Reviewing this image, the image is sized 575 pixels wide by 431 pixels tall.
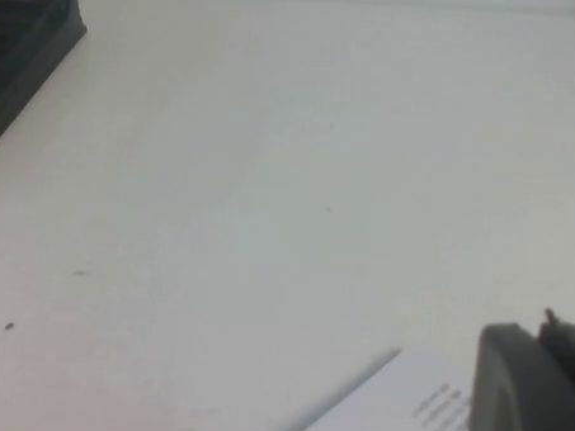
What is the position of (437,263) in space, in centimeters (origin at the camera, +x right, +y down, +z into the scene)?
(7.6, 2.4, 39.7)

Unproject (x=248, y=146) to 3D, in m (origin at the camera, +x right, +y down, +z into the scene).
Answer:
(-0.025, -0.044, 0.490)

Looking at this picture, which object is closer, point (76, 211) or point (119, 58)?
point (76, 211)

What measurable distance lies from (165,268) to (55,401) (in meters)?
0.10

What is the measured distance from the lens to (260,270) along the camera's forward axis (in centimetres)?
38.0

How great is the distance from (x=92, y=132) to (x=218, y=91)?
108mm

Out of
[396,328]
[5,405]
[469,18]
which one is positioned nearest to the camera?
[5,405]

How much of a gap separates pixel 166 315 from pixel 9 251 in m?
0.09

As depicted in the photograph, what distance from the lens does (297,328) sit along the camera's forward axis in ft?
1.13

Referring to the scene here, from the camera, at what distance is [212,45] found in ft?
2.08

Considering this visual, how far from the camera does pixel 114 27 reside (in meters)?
0.65

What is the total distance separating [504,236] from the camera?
1.384ft

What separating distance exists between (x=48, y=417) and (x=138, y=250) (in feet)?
0.38

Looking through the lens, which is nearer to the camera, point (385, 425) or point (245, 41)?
point (385, 425)

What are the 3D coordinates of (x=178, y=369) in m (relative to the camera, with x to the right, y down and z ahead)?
(-0.046, 0.065, 0.318)

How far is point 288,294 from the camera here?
365mm

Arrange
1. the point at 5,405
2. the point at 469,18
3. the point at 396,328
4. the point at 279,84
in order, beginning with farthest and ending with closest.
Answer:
the point at 469,18 → the point at 279,84 → the point at 396,328 → the point at 5,405

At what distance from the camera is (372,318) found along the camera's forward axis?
355 mm

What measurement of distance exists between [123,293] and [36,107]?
214 mm

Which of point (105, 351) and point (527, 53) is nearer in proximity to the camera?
point (105, 351)

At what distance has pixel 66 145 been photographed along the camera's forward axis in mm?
474

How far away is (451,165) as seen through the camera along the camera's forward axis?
487mm

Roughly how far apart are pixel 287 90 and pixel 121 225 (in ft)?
0.69
